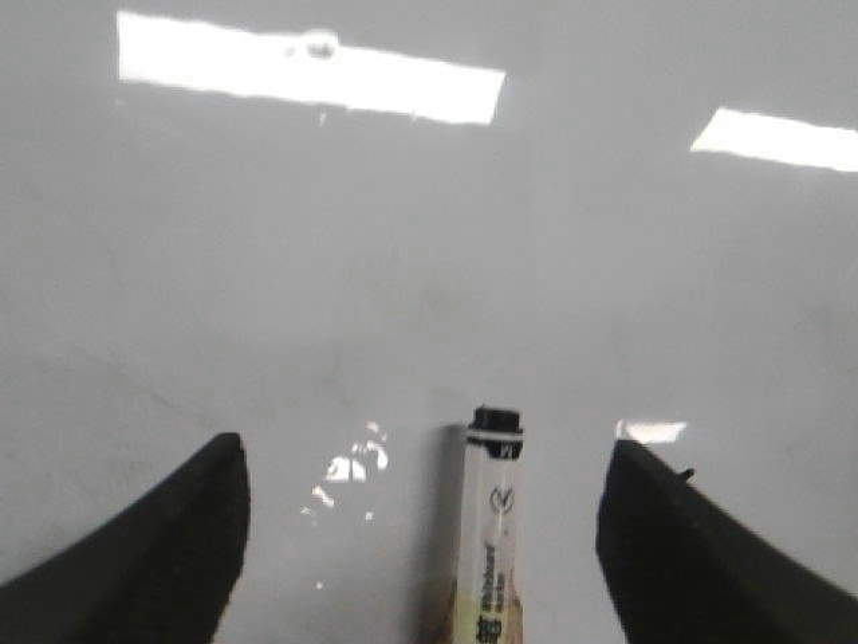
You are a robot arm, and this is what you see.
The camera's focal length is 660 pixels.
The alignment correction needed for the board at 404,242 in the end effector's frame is six millimetres to the left and nineteen millimetres up.
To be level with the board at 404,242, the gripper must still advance eighty-nine millimetres.
